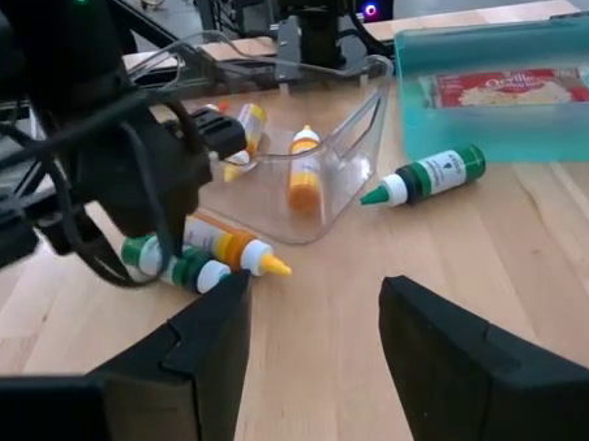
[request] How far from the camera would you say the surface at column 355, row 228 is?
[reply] 38.5 centimetres
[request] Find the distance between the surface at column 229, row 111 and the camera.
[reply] 55.9 centimetres
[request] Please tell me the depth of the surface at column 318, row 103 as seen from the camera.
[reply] 54.8 centimetres
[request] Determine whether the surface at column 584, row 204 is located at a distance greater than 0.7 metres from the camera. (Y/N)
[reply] N
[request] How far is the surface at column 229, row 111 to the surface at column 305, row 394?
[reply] 39.2 centimetres
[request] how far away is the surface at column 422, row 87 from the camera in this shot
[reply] 53.5 centimetres
